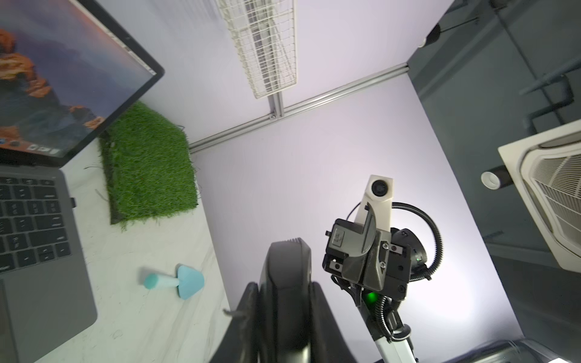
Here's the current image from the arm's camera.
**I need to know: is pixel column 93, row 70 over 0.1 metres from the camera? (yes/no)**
Yes.

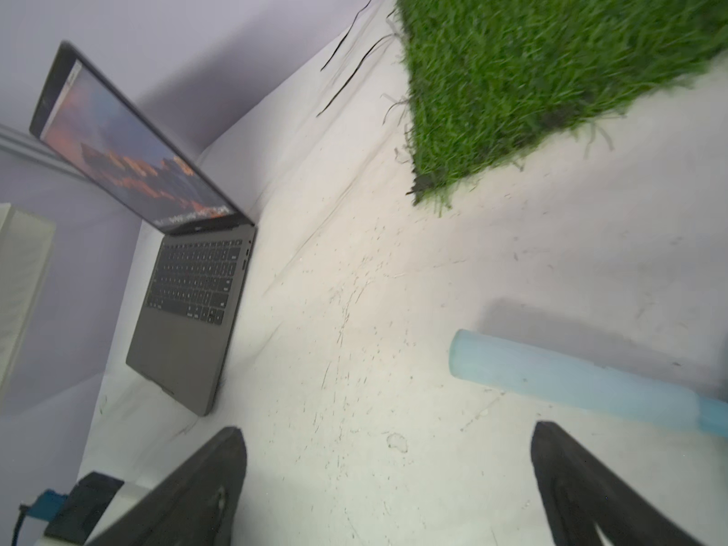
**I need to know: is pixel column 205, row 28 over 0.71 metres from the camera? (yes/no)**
No.

